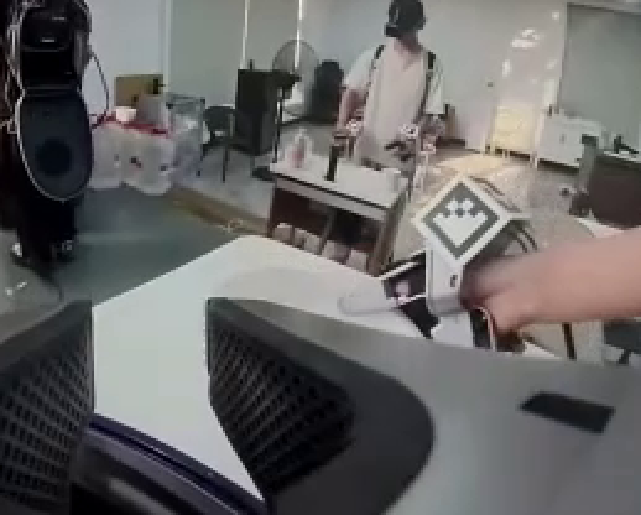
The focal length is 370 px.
Between the surface at (x=157, y=92) and the surface at (x=18, y=241), the distance is 2.28 meters.
The actual distance between the surface at (x=228, y=258) and the surface at (x=154, y=13) is close to 3.23 meters.
The camera sees the surface at (x=181, y=298) at a depth of 0.54 meters.
Between the surface at (x=18, y=241) and the surface at (x=228, y=258), the object deeper in the scene is the surface at (x=18, y=241).
Between the surface at (x=154, y=13) and the surface at (x=77, y=152), the more distant from the lens is the surface at (x=154, y=13).
Measured from the camera, the surface at (x=157, y=92) is 3.06 meters away.
The surface at (x=189, y=35) is at a depth of 3.23 meters.
